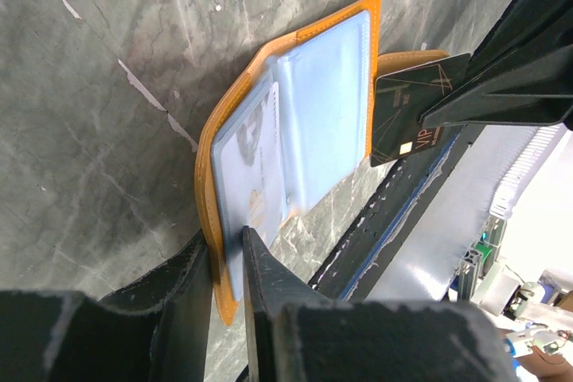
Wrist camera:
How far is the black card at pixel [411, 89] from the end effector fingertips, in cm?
15.1 cm from the fingertips.
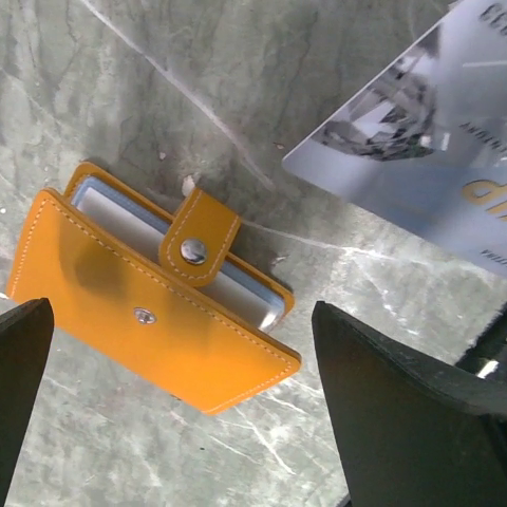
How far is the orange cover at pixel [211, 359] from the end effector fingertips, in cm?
2.8 cm from the fingertips.
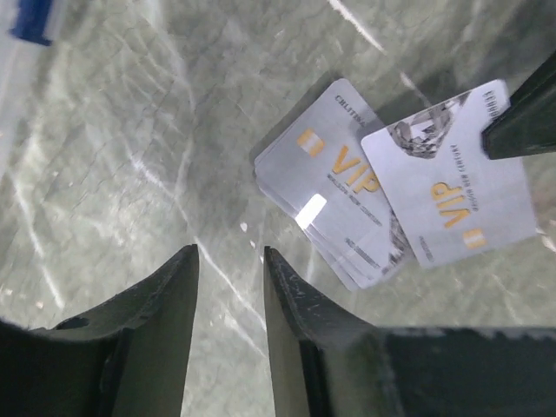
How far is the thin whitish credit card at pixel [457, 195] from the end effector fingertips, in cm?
10.7 cm from the fingertips.
